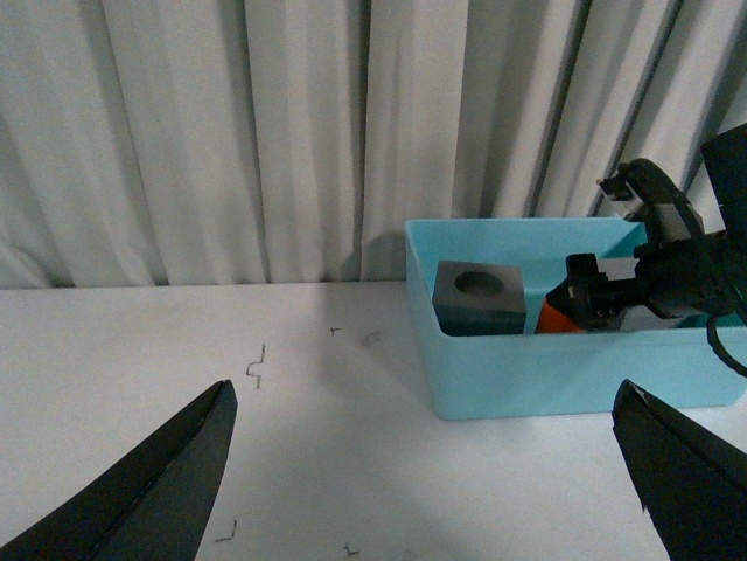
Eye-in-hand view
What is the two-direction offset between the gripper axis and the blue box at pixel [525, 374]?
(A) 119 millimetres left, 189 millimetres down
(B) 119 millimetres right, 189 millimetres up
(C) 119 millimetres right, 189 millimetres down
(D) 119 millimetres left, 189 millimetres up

C

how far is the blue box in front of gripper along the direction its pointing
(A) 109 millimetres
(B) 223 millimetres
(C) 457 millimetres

B

